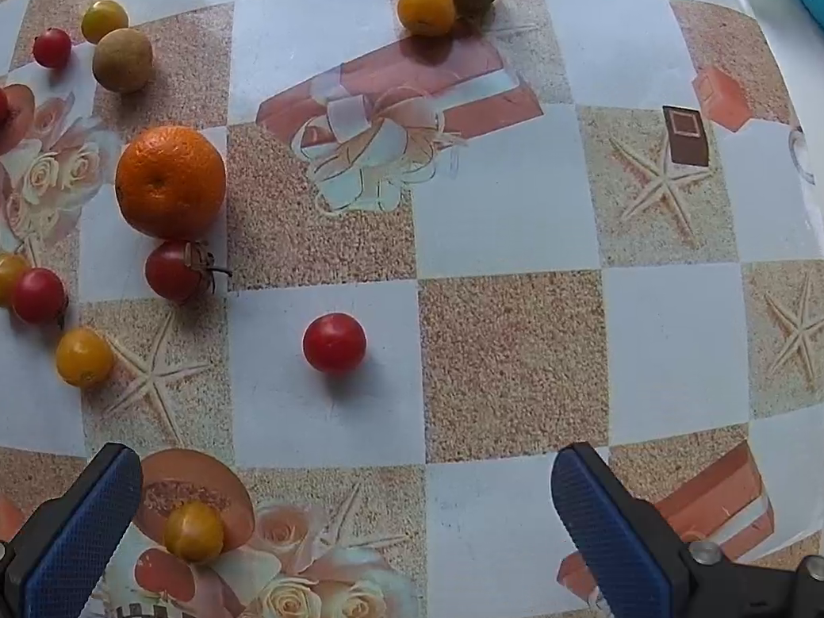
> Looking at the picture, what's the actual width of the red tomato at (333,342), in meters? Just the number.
0.020
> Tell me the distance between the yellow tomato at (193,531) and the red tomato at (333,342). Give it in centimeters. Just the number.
8.1
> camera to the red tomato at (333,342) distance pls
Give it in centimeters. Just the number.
14.9
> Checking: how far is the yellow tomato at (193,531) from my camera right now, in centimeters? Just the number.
14.9
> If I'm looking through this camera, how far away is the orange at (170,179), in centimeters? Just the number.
14.2
